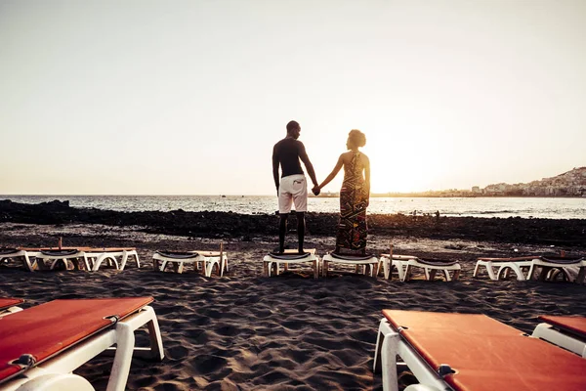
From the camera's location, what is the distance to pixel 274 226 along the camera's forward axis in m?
22.4

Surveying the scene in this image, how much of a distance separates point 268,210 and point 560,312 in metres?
43.1

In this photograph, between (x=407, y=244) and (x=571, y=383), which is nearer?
(x=571, y=383)

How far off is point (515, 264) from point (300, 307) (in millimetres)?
4701

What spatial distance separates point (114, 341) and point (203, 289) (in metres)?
3.20

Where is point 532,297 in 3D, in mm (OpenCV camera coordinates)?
(3829, 1630, 5121)

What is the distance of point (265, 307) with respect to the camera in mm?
4445

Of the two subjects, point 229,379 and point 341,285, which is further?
point 341,285

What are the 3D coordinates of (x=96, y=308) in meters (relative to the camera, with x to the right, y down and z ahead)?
(-1.50, 0.86, 2.44)

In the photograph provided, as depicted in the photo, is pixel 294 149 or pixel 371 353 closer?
pixel 371 353

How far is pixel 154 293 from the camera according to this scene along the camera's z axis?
199 inches

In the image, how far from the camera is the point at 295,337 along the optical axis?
3418 mm

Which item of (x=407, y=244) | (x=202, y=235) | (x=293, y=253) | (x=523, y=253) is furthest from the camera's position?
(x=202, y=235)

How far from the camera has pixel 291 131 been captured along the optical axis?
617cm

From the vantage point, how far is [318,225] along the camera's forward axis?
2297 cm

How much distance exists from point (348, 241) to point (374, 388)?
384 cm

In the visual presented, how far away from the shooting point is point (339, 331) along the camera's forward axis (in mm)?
3586

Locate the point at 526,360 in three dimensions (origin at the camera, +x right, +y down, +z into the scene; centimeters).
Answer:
(126, 88, 172)

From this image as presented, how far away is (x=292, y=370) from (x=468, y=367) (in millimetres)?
1603

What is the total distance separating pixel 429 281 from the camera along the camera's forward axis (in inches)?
245

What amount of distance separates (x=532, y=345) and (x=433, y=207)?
209 feet

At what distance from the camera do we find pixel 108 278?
6035 mm

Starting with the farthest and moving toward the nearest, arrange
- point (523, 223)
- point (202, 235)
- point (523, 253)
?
point (523, 223) → point (202, 235) → point (523, 253)
